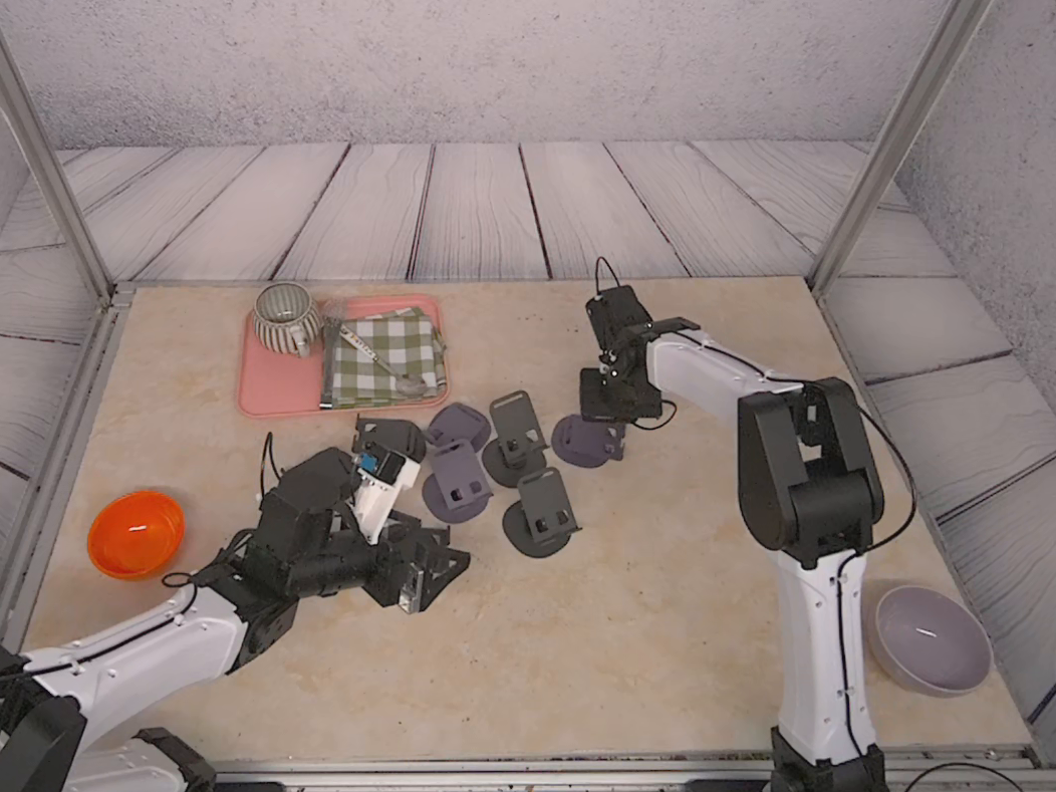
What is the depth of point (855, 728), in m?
0.635
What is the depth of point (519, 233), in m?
1.206
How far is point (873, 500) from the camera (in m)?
0.602
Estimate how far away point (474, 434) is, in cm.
103.2
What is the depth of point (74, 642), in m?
0.505
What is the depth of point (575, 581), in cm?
91.4
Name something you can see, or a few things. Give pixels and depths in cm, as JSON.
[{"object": "white handled spoon", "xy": [415, 385], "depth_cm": 107.8}, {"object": "green checkered cloth", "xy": [408, 341], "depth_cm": 114.4}]
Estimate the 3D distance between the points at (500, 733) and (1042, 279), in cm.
77.0
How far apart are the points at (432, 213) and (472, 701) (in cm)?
68.9
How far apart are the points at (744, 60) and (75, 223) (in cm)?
98.0
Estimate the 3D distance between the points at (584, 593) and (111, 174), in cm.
87.7
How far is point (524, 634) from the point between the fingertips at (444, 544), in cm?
16.2
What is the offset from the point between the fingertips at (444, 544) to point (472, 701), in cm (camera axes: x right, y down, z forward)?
3.1, 17.4, 1.0
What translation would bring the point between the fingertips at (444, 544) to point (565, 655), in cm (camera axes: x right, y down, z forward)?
13.9, 13.7, 4.0
